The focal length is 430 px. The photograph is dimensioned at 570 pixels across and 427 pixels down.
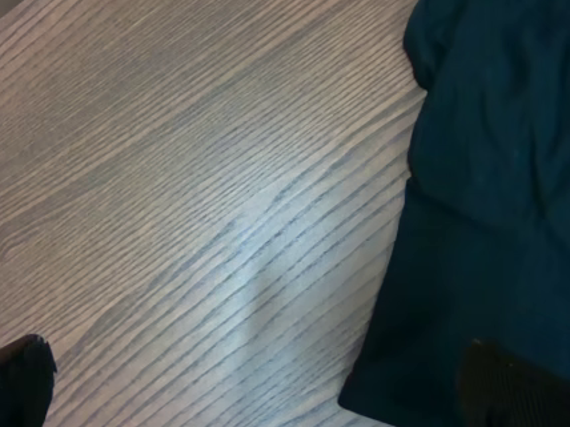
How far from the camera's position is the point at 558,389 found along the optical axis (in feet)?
0.23

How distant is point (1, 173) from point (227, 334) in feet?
0.71

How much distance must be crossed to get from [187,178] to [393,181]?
0.473ft

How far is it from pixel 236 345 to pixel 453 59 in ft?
0.77

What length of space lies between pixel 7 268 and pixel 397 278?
0.930 ft

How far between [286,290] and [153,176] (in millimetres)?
127

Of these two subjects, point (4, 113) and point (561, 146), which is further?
point (4, 113)

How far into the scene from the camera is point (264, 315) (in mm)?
293

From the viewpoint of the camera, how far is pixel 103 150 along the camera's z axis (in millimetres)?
317

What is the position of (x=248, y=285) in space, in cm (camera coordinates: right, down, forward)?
(-2.6, 4.9, 29.7)

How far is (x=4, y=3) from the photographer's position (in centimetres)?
33.6

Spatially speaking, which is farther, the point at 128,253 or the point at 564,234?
the point at 128,253

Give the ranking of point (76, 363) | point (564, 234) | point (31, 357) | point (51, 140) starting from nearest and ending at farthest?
point (31, 357), point (564, 234), point (76, 363), point (51, 140)

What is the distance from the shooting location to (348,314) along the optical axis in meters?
0.29

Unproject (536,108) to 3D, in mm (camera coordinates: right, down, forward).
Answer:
(157, -66, 279)

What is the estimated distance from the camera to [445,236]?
0.931 ft

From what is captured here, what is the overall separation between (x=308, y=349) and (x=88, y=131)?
228 mm

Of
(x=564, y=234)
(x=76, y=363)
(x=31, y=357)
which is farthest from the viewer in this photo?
(x=76, y=363)

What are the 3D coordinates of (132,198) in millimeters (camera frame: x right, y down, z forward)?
(-112, -11, 310)

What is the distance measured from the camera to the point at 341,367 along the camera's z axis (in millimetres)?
286

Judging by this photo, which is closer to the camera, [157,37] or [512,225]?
[512,225]

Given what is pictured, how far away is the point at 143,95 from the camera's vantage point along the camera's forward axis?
1.047 ft

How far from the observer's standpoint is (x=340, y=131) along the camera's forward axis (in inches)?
11.94
